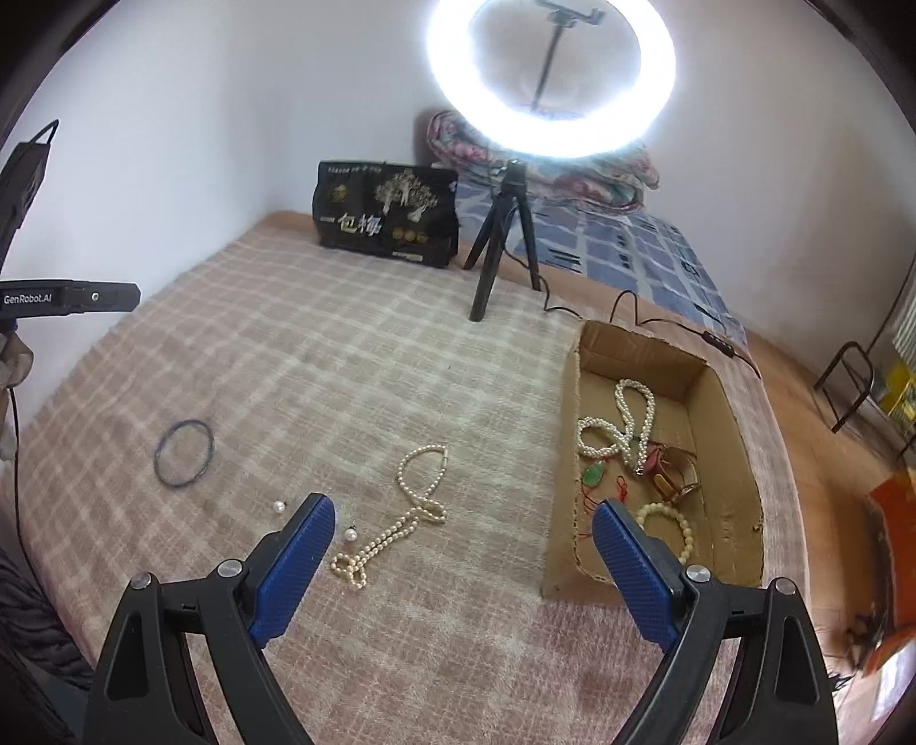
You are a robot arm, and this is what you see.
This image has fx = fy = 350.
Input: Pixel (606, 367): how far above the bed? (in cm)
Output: Approximately 1.6 cm
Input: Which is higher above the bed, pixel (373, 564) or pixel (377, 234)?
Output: Pixel (377, 234)
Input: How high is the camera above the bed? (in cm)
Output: Approximately 23.6 cm
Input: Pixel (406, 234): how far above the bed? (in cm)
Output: Approximately 4.2 cm
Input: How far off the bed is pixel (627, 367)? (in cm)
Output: Approximately 2.4 cm
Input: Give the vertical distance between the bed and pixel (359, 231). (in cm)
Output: Approximately 3.6 cm
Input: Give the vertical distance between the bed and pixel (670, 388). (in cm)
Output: Approximately 1.7 cm
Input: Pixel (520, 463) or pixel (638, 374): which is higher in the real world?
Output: Pixel (638, 374)
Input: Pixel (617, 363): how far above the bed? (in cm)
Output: Approximately 2.4 cm
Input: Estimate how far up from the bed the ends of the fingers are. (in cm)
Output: Approximately 11.8 cm
